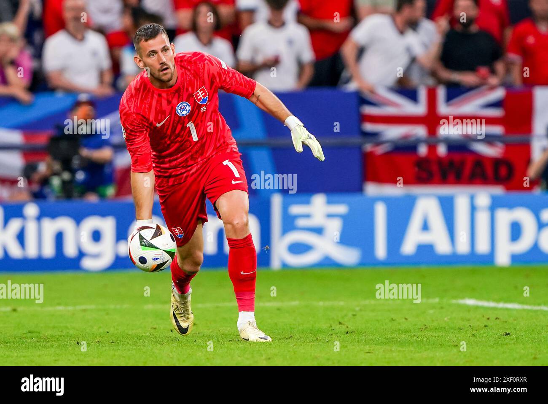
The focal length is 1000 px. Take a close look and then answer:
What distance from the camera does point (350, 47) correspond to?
44.8 feet

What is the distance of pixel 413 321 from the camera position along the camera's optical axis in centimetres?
833

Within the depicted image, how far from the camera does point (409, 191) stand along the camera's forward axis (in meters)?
13.0

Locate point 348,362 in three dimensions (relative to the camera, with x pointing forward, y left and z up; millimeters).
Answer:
(6246, -468, -1006)

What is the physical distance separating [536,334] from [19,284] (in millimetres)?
6156

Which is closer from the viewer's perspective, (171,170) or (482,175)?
(171,170)

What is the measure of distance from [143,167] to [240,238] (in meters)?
0.87

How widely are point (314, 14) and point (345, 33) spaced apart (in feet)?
1.69

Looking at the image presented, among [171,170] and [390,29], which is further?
[390,29]

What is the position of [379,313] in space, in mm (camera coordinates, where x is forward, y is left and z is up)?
(8961, -948, -1001)

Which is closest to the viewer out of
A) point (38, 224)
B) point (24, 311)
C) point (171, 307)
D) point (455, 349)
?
point (455, 349)

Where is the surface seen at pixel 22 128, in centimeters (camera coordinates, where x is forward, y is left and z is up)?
(1273, 320, 93)

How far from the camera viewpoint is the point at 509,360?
20.7 feet

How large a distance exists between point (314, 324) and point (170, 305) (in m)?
2.13

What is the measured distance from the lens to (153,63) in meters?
7.14

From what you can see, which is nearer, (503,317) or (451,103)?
(503,317)

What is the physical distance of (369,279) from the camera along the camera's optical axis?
1150 cm

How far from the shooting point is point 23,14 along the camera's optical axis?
1386 centimetres

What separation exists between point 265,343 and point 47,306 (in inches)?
139

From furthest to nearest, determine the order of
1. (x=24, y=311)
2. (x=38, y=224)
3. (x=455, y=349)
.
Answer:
(x=38, y=224) > (x=24, y=311) > (x=455, y=349)

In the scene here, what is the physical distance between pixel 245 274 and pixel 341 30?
7.56m

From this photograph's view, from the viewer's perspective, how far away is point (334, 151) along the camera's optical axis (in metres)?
12.9
